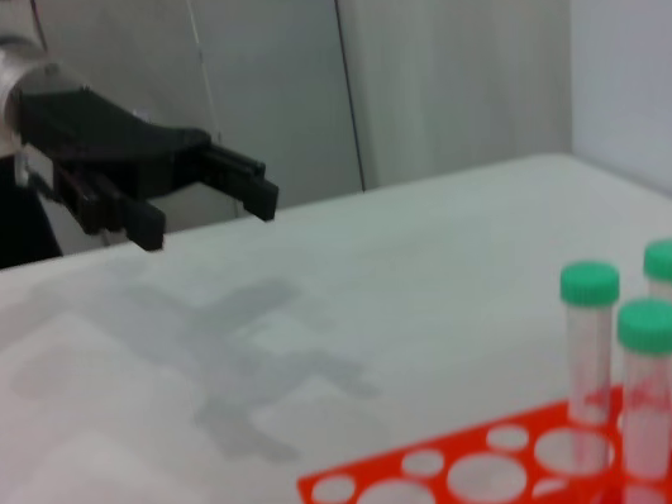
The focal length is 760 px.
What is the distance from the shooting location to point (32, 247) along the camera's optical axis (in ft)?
4.847

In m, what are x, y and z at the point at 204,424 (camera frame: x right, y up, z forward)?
(-0.078, -0.102, 0.458)

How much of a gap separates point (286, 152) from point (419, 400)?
140.5 centimetres

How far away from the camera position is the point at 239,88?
1.755m

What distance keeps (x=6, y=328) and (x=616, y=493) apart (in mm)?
478

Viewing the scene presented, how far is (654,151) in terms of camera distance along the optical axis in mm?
712

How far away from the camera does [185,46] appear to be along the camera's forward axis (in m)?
1.719

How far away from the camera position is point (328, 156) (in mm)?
1810

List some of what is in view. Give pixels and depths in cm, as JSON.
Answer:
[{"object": "white table", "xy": [258, 359], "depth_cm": 51.9}]

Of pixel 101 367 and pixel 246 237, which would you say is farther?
pixel 246 237

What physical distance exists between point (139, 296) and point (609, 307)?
1.429ft

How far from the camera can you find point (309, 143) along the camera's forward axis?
1.800 meters

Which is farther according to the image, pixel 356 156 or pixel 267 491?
pixel 356 156

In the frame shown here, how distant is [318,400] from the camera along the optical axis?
0.467 metres

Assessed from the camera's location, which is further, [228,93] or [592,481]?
[228,93]

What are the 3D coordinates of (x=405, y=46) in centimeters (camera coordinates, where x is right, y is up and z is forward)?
(12.2, 36.2, 134.5)

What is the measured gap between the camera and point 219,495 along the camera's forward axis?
15.74 inches

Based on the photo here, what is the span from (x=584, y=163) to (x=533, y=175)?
0.061 meters
